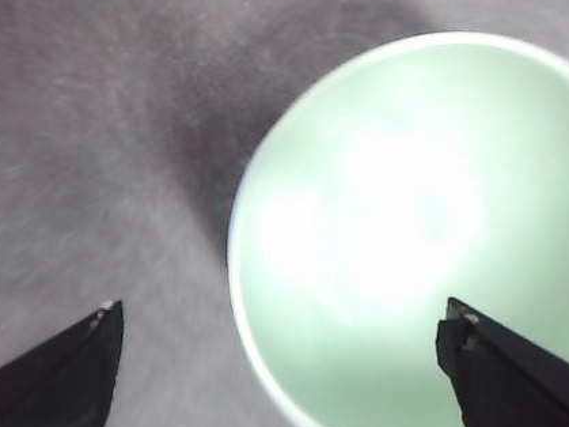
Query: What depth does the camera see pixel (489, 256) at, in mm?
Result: 264
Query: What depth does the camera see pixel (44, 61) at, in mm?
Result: 257
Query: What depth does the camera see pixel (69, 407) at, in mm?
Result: 105
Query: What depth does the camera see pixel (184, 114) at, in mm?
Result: 266
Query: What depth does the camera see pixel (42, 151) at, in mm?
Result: 258
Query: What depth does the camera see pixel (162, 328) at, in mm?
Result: 267
